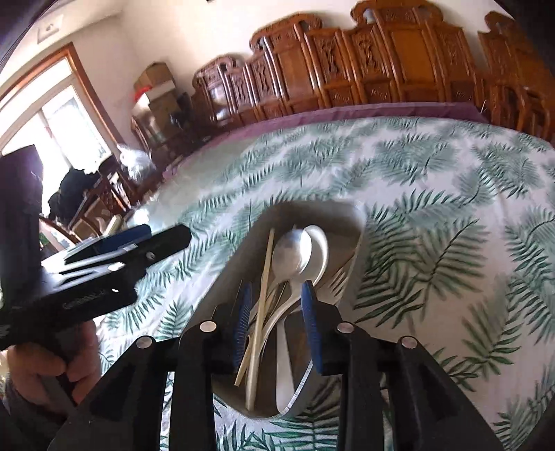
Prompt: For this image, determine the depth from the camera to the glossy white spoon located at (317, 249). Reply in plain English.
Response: Looks like 203 millimetres.

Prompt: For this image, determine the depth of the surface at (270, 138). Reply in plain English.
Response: Looks like 630 millimetres.

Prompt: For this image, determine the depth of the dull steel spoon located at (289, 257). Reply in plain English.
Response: Looks like 214 millimetres.

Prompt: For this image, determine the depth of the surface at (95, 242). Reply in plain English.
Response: Looks like 144 millimetres.

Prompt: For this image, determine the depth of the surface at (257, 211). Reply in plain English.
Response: Looks like 358 millimetres.

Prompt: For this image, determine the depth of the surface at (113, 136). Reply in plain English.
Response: Looks like 1483 millimetres.

